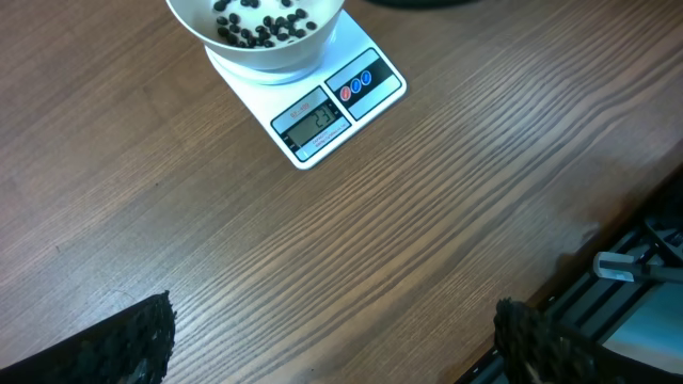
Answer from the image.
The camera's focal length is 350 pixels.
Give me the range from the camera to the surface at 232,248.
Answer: About 35.7 cm
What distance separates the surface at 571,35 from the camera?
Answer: About 41.0 cm
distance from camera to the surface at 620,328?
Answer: About 35.3 cm
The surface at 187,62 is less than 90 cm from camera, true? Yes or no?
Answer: Yes
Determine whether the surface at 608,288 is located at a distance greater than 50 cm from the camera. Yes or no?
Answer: No
